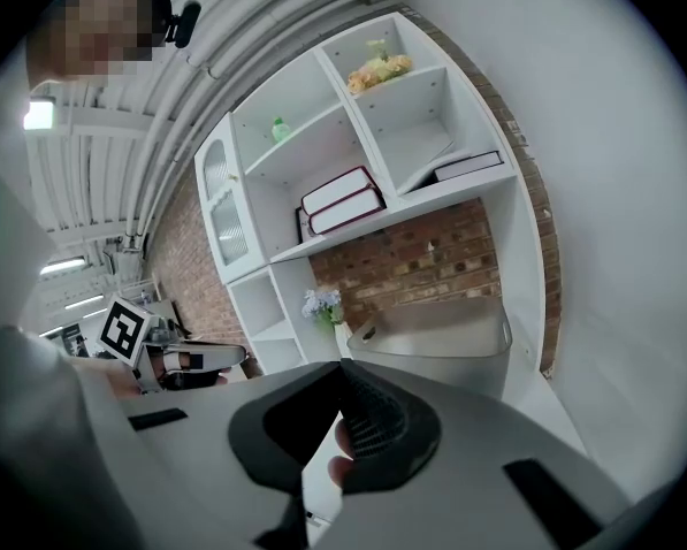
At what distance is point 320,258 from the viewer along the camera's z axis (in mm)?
803

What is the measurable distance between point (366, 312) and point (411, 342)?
24.7cm

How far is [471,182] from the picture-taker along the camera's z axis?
11.47 inches

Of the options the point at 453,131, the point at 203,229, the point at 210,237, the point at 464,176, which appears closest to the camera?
the point at 464,176

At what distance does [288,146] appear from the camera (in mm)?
448

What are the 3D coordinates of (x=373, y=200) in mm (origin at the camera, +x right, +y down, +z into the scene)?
(64, -157, 350)

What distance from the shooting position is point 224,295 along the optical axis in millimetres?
1188

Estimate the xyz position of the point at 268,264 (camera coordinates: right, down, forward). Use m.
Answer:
(-0.237, -0.035, 0.526)

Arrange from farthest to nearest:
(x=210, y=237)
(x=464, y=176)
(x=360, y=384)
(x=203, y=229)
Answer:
(x=203, y=229)
(x=210, y=237)
(x=464, y=176)
(x=360, y=384)

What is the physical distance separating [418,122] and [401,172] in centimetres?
20.0

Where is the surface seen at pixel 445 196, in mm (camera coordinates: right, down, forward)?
(223, -171, 330)

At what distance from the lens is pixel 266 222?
0.553 meters

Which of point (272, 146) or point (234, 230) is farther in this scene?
point (272, 146)

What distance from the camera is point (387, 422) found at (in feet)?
0.204

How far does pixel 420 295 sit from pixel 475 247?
27.9 cm

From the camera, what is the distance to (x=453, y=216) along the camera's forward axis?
0.563 metres

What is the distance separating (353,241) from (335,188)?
36.5 centimetres

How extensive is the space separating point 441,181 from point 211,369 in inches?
20.22

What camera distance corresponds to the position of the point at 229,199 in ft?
1.770

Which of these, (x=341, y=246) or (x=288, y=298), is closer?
(x=288, y=298)

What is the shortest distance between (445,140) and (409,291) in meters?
0.577

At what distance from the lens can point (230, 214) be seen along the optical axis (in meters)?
0.551

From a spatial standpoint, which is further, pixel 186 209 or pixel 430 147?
pixel 186 209
